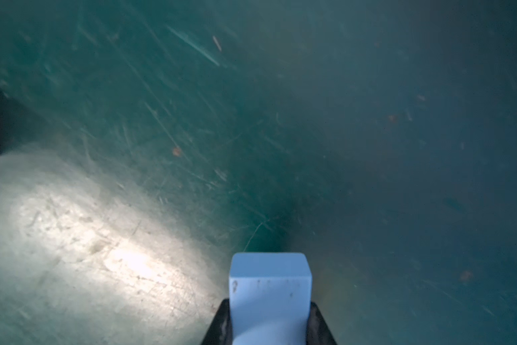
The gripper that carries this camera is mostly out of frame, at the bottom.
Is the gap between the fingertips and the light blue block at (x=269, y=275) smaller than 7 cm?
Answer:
yes
